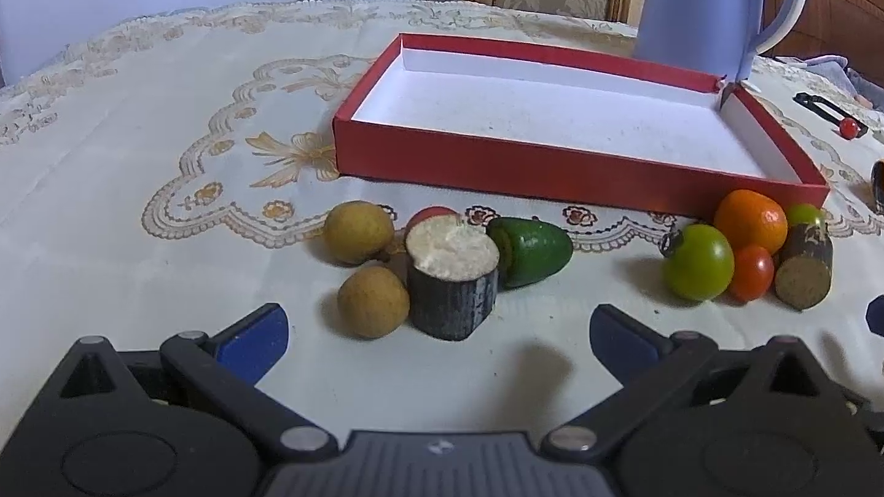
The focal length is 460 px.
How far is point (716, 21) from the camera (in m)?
0.406
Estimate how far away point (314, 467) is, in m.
0.055
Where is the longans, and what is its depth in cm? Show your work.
Position in the image: (371, 302)
Edges: (356, 270), (388, 334)
Apparent size = sqrt((388 - 356)^2 + (334 - 270)^2) = 72 px
Real size: about 2.6 cm
Depth = focal length * real size / apparent size = 460 * 2.6 / 72 = 16.6 cm
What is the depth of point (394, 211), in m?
0.231
